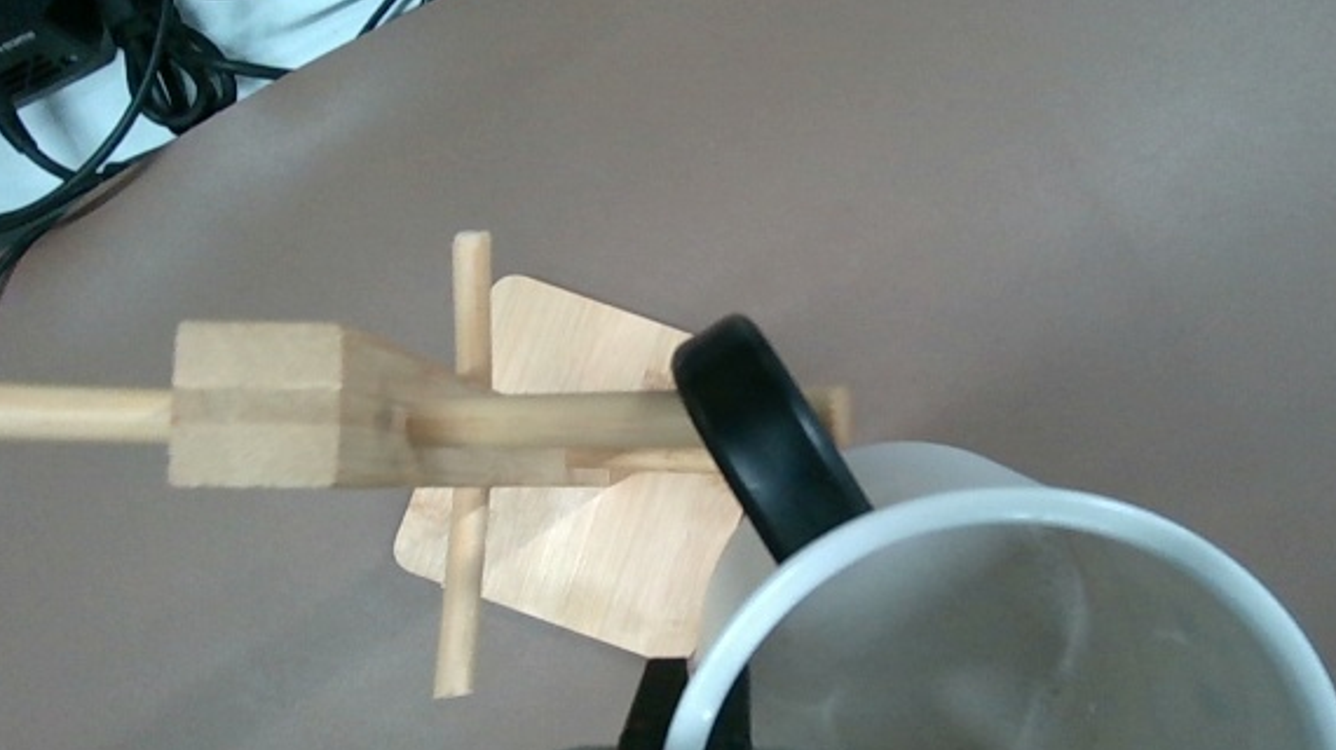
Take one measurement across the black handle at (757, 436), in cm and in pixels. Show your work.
Real span ≈ 1.5 cm
Endpoints: (717, 461), (810, 406)
Apparent span = sqrt((810 - 717)^2 + (461 - 406)^2) = 108 px
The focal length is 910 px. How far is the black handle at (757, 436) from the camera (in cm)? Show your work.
Depth = focal length * real span / apparent span = 910 * 1.5 / 108 = 12.6 cm
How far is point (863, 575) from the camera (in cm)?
19.5
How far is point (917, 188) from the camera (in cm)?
49.0
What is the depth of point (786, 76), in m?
0.494
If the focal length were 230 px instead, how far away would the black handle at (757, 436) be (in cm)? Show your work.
Depth = focal length * real span / apparent span = 230 * 1.5 / 108 = 3.2 cm
